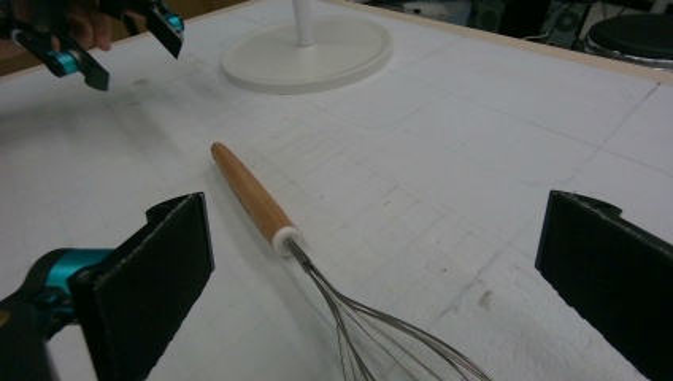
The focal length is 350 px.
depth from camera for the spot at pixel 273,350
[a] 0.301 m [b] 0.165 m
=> b
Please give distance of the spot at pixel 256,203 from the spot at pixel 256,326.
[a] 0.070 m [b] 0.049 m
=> a
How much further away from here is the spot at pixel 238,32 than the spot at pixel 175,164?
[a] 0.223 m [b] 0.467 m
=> a
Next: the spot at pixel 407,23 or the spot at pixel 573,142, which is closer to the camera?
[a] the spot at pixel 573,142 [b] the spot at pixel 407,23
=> a
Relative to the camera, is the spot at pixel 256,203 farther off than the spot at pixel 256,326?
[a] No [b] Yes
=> b
